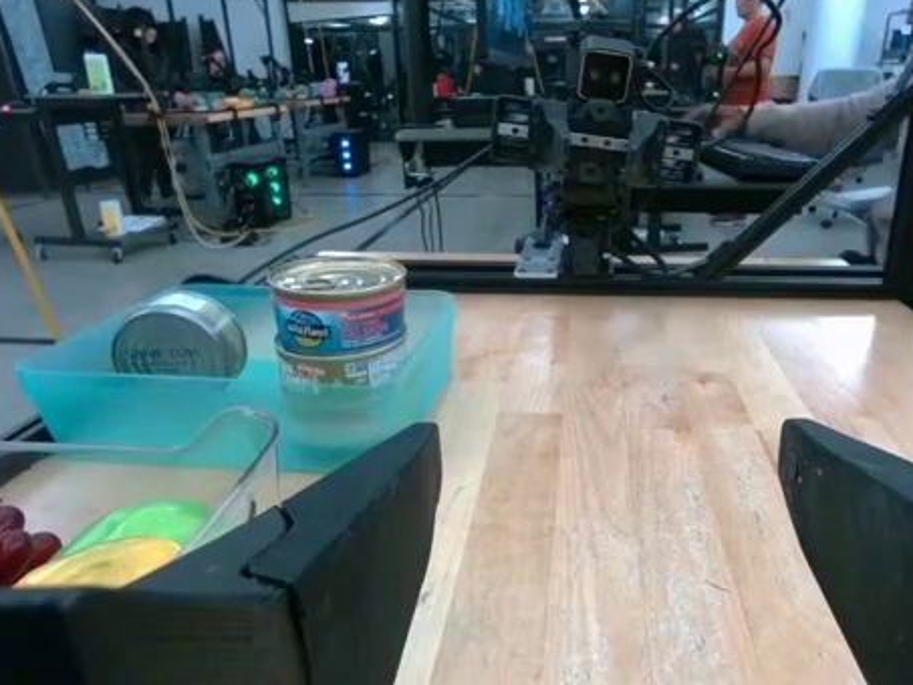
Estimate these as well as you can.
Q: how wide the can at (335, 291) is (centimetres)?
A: 8.0 centimeters
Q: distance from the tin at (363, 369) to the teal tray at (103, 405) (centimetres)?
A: 16.9 centimeters
